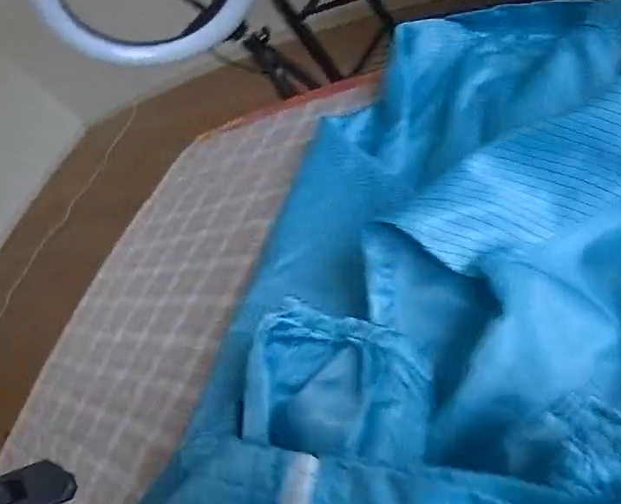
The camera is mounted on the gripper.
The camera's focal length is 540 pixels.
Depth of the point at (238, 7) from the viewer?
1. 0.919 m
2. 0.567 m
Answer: 2
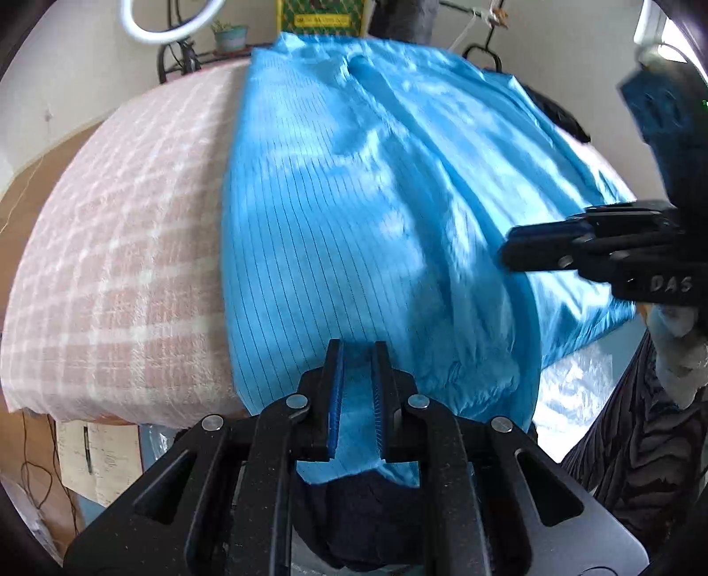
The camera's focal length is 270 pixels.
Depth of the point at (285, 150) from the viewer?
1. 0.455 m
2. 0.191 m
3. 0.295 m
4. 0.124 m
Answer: 2
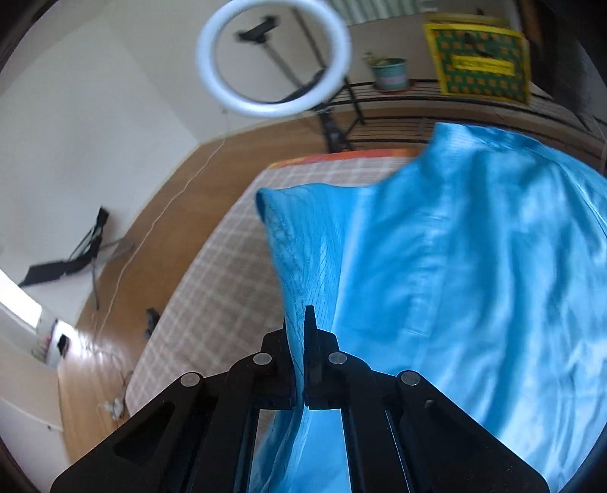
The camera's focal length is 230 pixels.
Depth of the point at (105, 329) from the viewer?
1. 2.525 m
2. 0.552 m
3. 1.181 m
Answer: 3
